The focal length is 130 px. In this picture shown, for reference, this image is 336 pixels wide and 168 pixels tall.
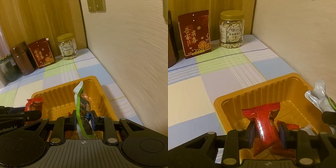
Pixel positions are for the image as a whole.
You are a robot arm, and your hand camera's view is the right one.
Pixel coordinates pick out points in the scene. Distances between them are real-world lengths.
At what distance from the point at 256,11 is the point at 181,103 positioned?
0.486m

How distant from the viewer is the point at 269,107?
0.157 meters

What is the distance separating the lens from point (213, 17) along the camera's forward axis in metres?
0.474

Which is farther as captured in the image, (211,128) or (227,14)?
(227,14)

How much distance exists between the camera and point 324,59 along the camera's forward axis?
1.043ft

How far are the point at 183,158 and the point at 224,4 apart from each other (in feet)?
1.801

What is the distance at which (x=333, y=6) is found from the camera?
0.236 m

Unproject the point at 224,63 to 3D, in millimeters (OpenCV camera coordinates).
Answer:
(-91, -68, 429)

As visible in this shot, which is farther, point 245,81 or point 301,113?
point 245,81

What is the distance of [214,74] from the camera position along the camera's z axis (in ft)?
1.276

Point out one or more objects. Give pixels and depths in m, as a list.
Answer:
- nut jar [231, 29]: 0.448 m
- checked tablecloth [184, 90]: 0.336 m
- orange plastic tray [257, 93]: 0.272 m
- red box [195, 35]: 0.398 m
- red snack packet [264, 121]: 0.140 m

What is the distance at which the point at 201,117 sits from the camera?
0.922ft

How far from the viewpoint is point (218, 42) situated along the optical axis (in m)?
0.535

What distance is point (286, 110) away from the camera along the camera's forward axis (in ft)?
1.007

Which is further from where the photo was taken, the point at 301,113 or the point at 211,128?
the point at 301,113

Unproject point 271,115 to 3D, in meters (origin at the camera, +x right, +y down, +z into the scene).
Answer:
(0.023, 0.038, 0.151)

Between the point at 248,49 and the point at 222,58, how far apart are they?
114 mm

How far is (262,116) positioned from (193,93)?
0.252 meters
